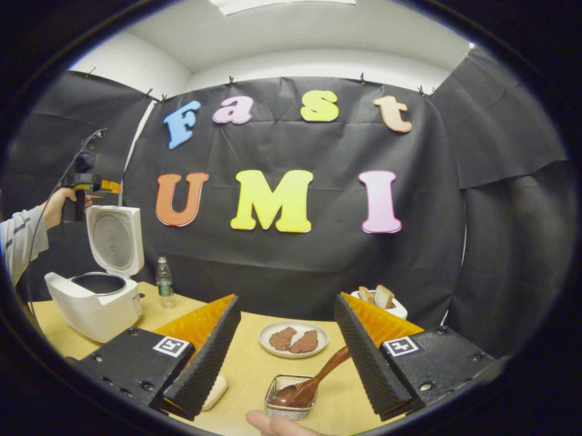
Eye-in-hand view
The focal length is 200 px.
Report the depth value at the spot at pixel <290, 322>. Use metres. Approximately 0.55 m.
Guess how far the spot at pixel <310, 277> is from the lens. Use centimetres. 74 cm.
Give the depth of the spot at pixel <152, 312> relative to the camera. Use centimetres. Roughly 47 cm.
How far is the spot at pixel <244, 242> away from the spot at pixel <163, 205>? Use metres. It comes to 0.48 m.
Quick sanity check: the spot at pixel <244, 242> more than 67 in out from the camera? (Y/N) N
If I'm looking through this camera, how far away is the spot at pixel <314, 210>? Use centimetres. Roughly 79 cm from the viewpoint.
